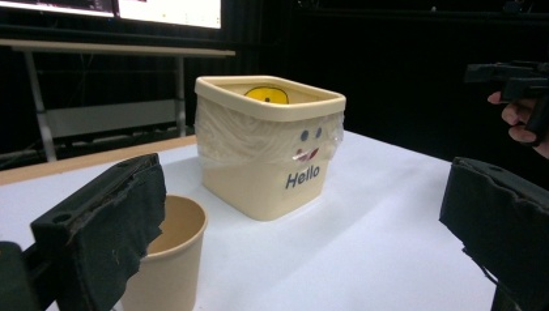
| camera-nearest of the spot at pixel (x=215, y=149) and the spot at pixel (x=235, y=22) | spot at pixel (x=215, y=149) |
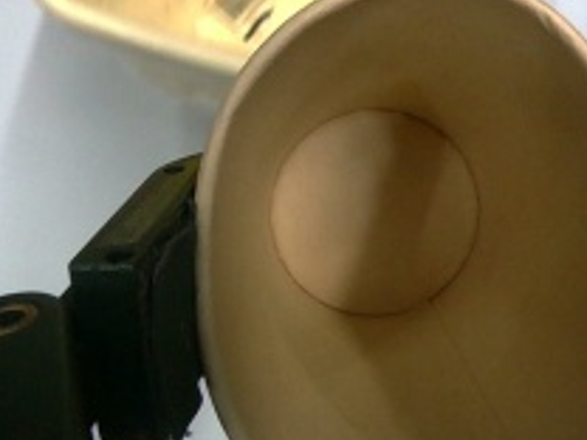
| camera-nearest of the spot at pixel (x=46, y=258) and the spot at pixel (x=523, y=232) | spot at pixel (x=523, y=232) |
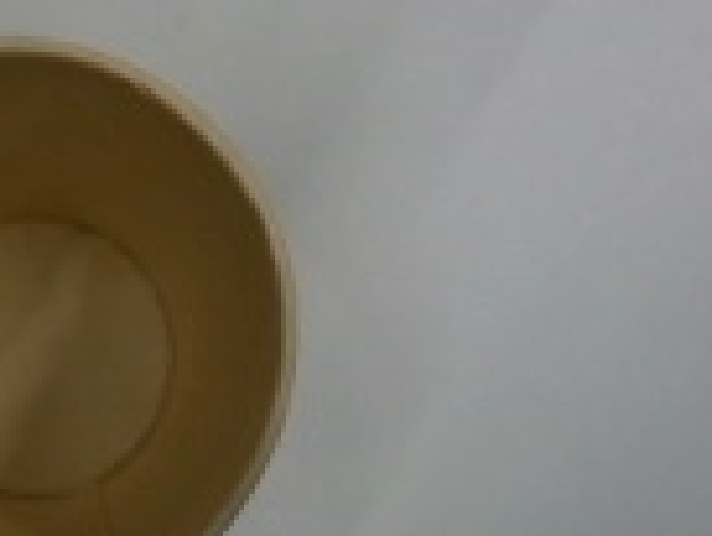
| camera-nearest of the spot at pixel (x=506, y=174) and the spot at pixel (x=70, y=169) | spot at pixel (x=70, y=169) |
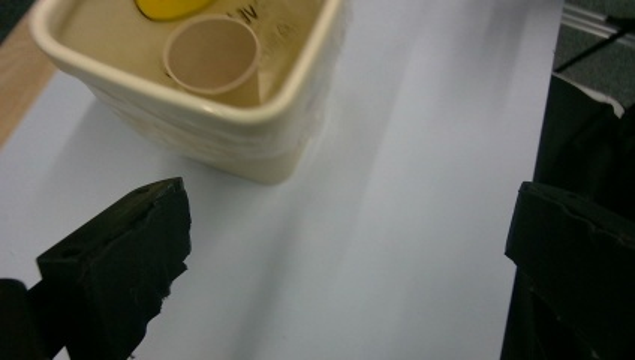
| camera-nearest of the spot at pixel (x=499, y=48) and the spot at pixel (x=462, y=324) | spot at pixel (x=462, y=324) |
